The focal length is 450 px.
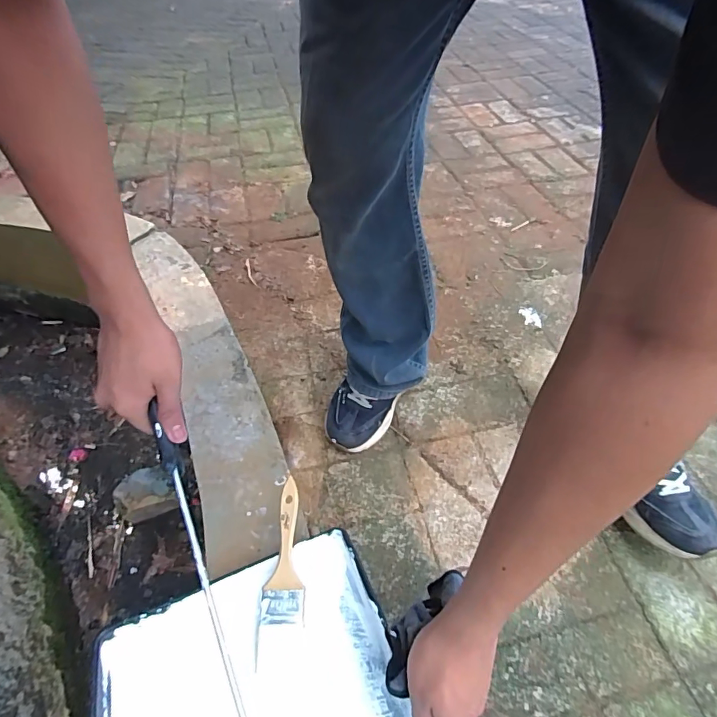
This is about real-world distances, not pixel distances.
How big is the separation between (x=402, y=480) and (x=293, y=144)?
1.312 meters

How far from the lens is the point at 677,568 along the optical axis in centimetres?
66.0

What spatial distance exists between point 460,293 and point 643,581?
2.103ft

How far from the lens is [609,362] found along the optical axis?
22.5 centimetres

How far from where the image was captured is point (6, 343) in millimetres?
1398

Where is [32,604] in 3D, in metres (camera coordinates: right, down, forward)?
(-0.566, 0.428, 0.788)

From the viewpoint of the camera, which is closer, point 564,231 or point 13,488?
point 13,488

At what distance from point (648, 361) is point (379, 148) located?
0.405 meters

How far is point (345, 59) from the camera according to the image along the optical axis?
0.446m

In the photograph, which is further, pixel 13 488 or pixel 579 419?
pixel 13 488

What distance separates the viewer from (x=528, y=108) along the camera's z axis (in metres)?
1.803

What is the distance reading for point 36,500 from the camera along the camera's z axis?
1.044m

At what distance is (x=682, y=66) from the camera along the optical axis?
0.165 meters

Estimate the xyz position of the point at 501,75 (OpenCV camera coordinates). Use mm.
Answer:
(646, -1280, 2045)

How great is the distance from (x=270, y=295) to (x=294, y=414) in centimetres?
33.8

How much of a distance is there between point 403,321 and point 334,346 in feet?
0.919

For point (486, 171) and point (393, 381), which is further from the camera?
point (486, 171)

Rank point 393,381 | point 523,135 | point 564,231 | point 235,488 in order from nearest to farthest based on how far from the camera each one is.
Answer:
point 235,488 < point 393,381 < point 564,231 < point 523,135

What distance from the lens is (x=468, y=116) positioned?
173.1 centimetres

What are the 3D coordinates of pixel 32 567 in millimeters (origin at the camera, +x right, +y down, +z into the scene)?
(-610, 392, 849)

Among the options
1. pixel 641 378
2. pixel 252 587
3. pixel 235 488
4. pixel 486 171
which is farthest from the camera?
pixel 486 171

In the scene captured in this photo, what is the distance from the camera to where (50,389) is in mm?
1281

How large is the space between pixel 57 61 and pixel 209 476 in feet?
1.550
